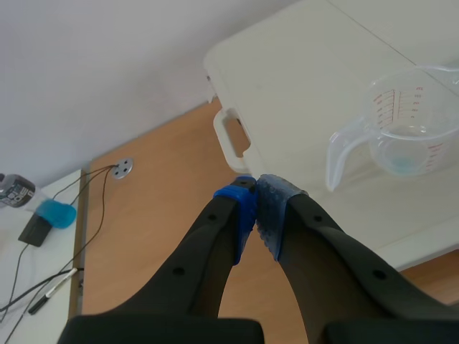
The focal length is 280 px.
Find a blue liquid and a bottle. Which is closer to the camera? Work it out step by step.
Blue liquid: at (59, 214), depth ≈ 73.9 cm
Bottle: at (19, 193), depth ≈ 63.7 cm
Compare the depths: 63.7 < 73.9
Closer to the camera: bottle
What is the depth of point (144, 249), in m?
0.640
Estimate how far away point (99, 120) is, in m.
0.807
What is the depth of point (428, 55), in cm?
39.0
